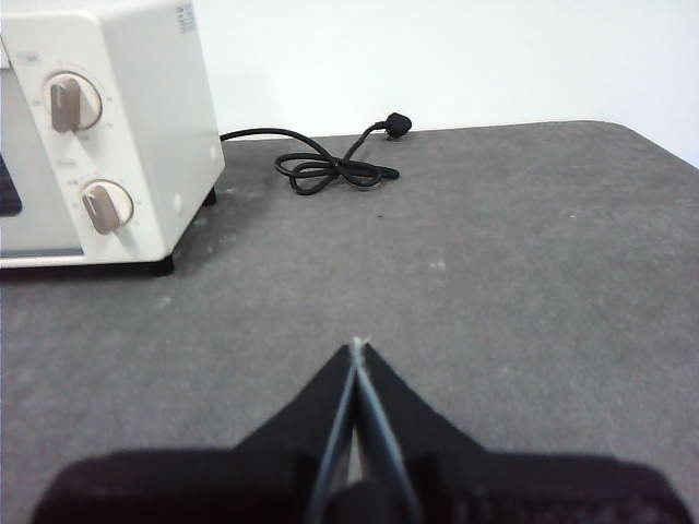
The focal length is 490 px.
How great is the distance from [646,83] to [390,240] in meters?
0.52

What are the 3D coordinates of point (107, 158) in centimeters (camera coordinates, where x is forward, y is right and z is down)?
(34.4, -17.4, -7.1)

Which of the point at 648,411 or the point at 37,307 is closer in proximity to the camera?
the point at 648,411

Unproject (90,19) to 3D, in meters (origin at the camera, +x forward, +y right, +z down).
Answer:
(0.300, -0.163, -0.147)

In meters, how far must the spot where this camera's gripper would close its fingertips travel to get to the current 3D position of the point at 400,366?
0.19

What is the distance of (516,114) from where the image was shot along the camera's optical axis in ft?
2.43

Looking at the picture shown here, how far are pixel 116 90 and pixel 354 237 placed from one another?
231 millimetres

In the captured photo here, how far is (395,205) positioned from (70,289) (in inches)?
12.30

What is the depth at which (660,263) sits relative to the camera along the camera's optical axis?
0.41 m

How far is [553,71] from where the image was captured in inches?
27.85

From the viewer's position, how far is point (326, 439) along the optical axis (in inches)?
3.21

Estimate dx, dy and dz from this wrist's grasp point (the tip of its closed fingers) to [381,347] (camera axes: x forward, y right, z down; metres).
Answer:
(0.200, 0.016, 0.034)

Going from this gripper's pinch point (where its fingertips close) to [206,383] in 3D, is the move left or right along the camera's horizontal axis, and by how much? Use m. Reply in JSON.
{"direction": "left", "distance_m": 0.095}

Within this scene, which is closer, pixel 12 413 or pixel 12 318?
pixel 12 413

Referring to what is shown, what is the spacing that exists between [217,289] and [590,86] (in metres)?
0.62

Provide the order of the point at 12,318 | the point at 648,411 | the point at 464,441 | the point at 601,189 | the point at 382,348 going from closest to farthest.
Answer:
the point at 464,441
the point at 648,411
the point at 382,348
the point at 12,318
the point at 601,189

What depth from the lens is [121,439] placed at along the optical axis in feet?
0.91

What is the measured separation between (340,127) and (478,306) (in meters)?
0.46

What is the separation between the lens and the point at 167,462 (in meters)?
0.06

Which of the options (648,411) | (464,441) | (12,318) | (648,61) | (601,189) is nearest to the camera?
(464,441)

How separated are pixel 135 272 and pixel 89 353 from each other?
10.3cm

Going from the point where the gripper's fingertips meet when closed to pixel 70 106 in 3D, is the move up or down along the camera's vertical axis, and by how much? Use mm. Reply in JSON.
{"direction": "up", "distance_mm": 125}

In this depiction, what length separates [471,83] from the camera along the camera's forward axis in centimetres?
71.5

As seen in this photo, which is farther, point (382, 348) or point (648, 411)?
point (382, 348)

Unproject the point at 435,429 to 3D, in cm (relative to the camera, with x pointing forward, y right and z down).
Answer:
(8.6, 1.3, 2.9)

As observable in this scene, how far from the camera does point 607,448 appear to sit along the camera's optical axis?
261 mm

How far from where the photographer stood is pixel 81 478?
0.05m
